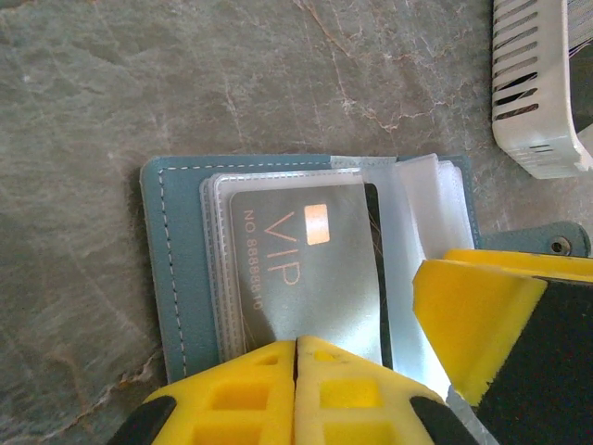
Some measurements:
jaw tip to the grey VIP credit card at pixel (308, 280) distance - 2 cm
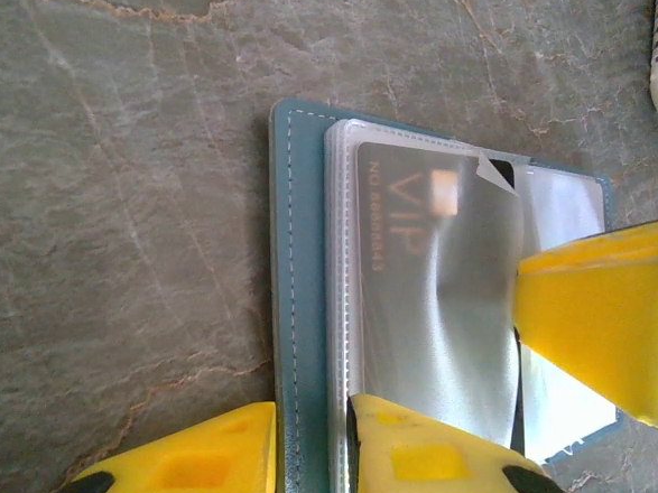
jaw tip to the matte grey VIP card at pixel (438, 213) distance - 6 cm
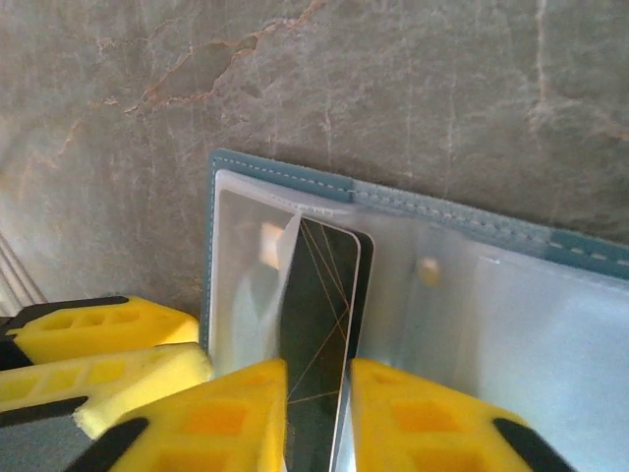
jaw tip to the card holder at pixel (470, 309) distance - 4 cm
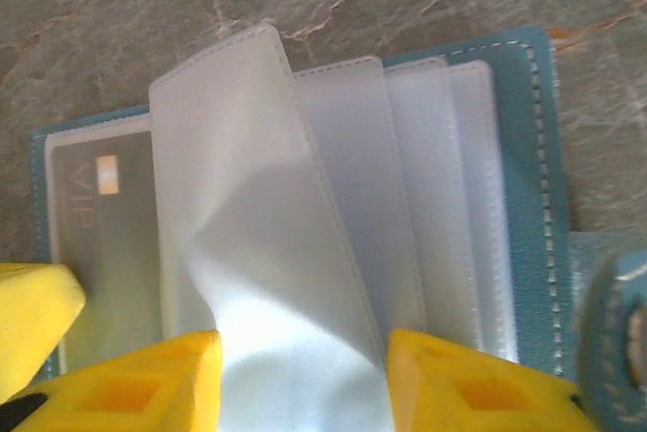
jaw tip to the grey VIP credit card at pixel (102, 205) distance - 8 cm
